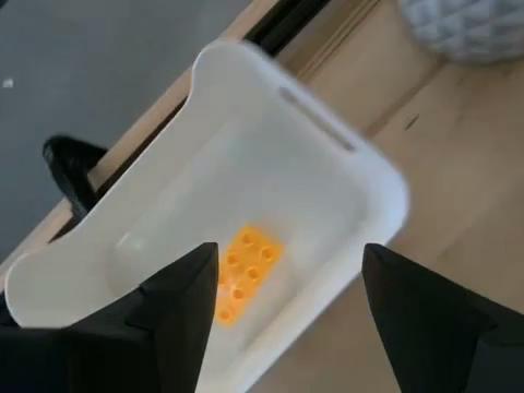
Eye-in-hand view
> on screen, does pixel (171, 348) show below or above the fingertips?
below
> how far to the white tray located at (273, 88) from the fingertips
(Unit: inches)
5.1in
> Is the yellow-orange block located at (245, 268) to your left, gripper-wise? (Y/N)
Y
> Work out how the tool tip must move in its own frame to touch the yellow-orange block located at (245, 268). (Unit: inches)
0.9in left, 2.6in down, 4.2in forward
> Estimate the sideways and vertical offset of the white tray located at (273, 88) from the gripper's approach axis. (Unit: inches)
0.2in left, 1.8in up
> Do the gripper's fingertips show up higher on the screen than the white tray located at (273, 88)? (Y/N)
N
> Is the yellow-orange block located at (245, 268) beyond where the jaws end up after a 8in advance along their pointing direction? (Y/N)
N
